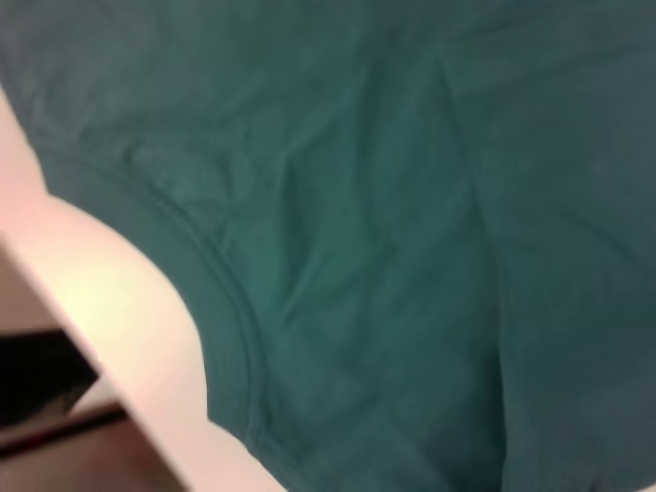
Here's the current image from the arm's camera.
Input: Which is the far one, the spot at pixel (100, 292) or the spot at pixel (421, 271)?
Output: Probably the spot at pixel (100, 292).
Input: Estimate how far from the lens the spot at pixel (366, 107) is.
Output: 26.4 cm, roughly.
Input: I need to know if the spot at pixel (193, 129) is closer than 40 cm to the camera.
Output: Yes.
